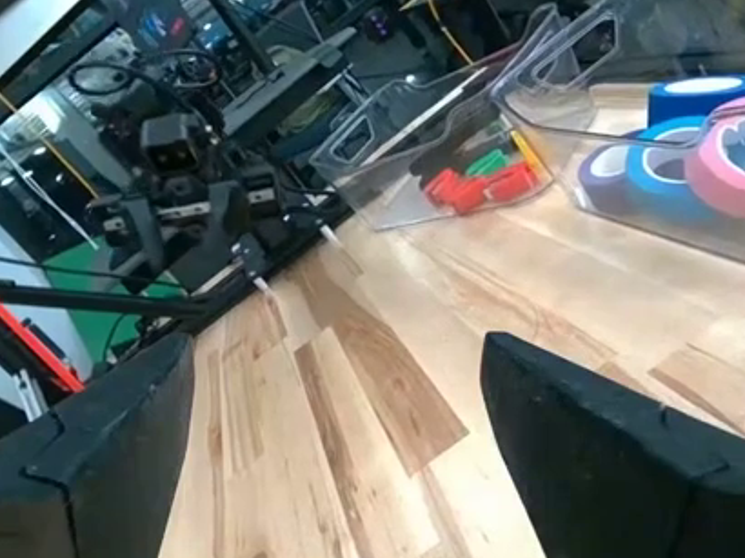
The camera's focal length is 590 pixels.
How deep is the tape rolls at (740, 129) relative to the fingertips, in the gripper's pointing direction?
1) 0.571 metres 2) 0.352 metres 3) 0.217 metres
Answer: 3)
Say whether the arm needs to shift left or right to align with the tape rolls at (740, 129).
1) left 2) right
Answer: 2)
